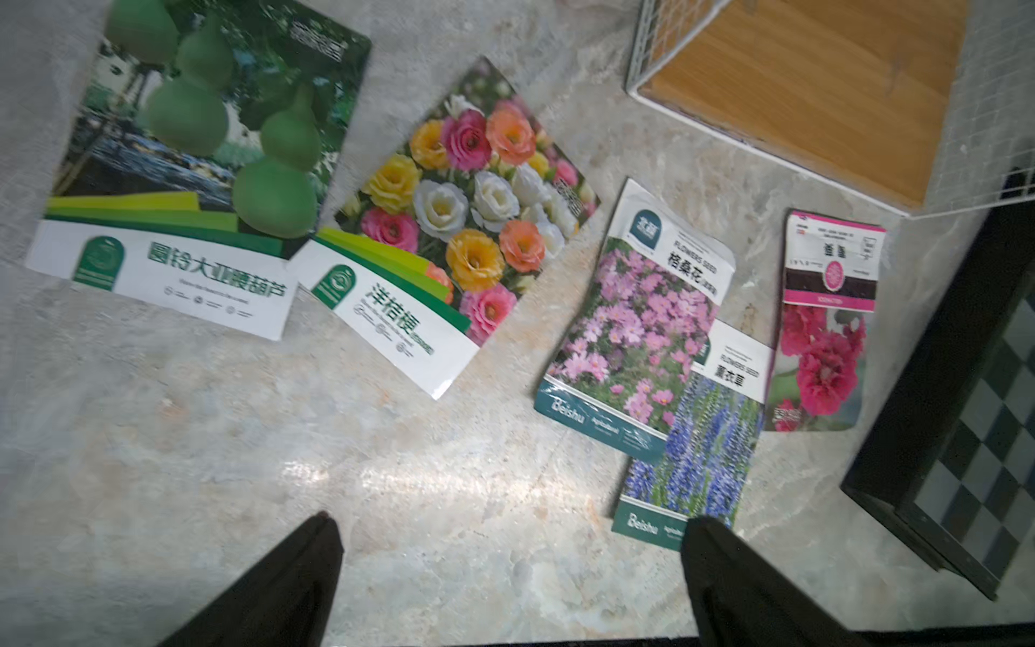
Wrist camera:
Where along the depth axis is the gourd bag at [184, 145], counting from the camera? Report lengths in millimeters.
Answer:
198 mm.
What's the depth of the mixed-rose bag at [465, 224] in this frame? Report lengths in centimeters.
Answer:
23.6 cm.
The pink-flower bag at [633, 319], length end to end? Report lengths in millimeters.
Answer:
166 mm.
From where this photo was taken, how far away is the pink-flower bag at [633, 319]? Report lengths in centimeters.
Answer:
26.6 cm.
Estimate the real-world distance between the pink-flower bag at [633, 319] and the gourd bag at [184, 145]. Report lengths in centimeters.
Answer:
29.0 cm.
